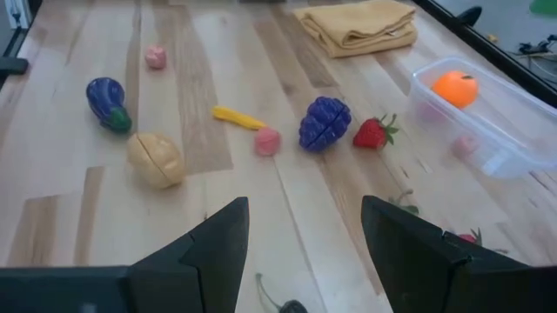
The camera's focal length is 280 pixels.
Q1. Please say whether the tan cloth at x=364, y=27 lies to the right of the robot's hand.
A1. yes

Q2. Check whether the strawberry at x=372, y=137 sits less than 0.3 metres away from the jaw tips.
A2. yes

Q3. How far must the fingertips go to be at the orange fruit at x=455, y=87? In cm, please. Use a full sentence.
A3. From the fingertips, the distance to the orange fruit at x=455, y=87 comes to 34.6 centimetres.

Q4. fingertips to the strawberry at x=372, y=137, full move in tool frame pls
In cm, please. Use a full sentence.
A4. Measured from the fingertips in the gripper's own frame, the strawberry at x=372, y=137 lies 9.2 centimetres to the right, 3.3 centimetres down and 20.8 centimetres forward.

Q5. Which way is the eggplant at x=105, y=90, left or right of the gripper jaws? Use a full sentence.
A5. The lateral correction needed for the eggplant at x=105, y=90 is to the left.

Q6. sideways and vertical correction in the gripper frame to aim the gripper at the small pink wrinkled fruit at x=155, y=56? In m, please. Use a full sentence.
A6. The in-plane displacement from the gripper axis to the small pink wrinkled fruit at x=155, y=56 amounts to 0.171 metres to the left and 0.051 metres up.

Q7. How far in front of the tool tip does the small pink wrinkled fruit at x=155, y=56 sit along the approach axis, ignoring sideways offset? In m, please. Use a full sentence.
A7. Depth-wise, along the approach, the small pink wrinkled fruit at x=155, y=56 lies in front of the fingers by 0.289 metres.

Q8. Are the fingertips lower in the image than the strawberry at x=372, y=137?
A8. Yes.

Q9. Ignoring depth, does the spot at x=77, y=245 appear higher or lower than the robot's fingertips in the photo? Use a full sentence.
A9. The spot at x=77, y=245 is lower in the photo.

